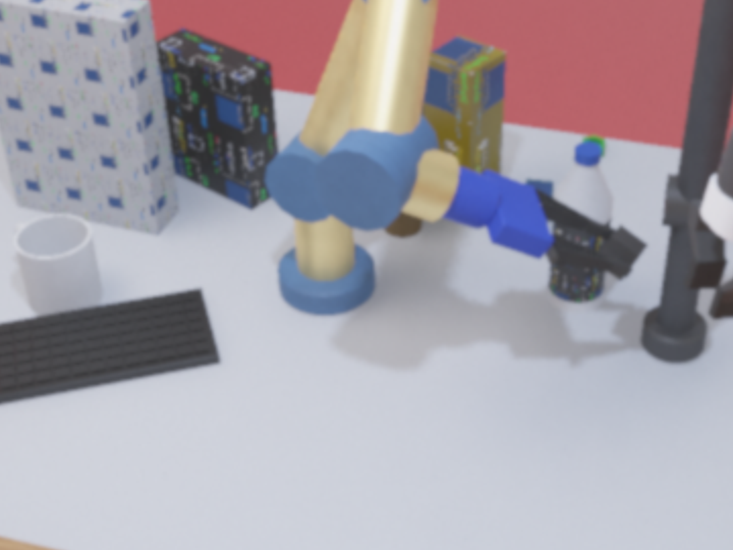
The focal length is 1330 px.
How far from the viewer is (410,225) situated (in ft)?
5.42

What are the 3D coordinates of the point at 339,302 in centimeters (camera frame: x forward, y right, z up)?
(153.0, -3.1, -3.2)

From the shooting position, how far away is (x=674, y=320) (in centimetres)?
143.8

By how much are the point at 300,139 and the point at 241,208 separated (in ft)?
0.97

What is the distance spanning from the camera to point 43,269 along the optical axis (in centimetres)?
151.0

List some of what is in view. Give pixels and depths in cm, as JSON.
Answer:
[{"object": "mug", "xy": [60, 273], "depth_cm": 151.5}, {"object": "keyboard", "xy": [7, 363], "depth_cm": 146.8}, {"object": "bottle", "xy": [595, 206], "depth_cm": 145.0}, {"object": "box", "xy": [218, 115], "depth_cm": 166.6}]

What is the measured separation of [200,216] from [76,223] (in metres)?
0.19

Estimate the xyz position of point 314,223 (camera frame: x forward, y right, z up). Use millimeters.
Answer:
(1491, -58, 58)

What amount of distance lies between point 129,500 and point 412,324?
39.0 centimetres

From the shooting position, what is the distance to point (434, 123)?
1631 millimetres

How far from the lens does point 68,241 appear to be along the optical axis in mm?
1588

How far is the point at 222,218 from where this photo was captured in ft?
5.61

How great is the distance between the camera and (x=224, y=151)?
1.70m

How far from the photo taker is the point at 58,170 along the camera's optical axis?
1.68 metres
